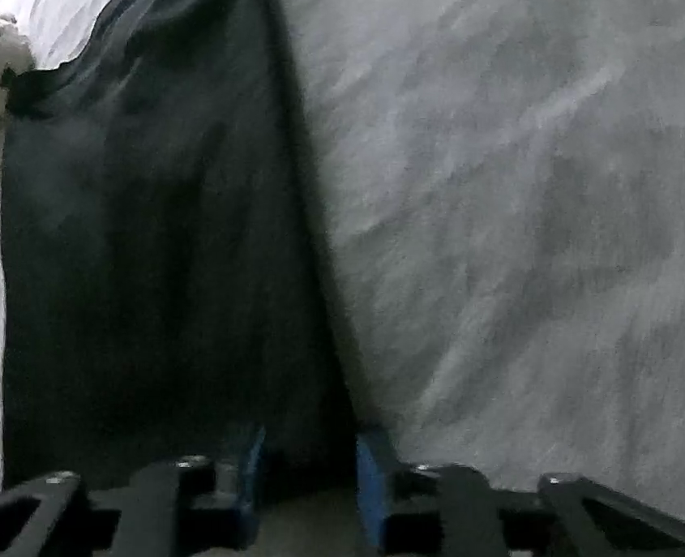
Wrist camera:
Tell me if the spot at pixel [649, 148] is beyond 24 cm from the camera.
No
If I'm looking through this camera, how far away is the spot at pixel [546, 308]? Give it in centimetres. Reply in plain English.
From where the picture was taken, the spot at pixel [546, 308] is about 13.6 cm away.
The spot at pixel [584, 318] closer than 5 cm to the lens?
No
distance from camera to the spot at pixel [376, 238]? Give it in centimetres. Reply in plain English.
In this image, the depth of the spot at pixel [376, 238] is roughly 17.5 cm.
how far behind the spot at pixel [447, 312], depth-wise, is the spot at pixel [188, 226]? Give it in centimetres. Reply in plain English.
The camera's distance to the spot at pixel [188, 226] is greater than its distance to the spot at pixel [447, 312] by 6.5 cm.
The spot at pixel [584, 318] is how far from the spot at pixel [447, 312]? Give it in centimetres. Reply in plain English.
The straight-line distance between the spot at pixel [447, 312] and the spot at pixel [584, 318] is 3.6 cm.
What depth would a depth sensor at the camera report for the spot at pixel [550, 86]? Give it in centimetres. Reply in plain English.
The range from the camera to the spot at pixel [550, 86] is 15.2 cm.
